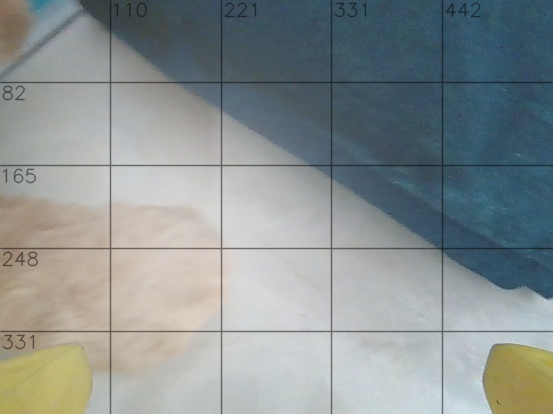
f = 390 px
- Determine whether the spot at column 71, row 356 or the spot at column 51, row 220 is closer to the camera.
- The spot at column 71, row 356.
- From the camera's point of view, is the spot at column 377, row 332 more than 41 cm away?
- Nope.
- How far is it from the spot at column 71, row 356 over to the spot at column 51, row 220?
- 6.2 cm.
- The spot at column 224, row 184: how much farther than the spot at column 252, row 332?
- 3.1 cm.
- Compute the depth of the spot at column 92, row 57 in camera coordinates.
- 22.5 cm.
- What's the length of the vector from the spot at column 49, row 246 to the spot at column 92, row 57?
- 14.4 cm.
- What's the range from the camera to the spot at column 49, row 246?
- 12.4 cm.
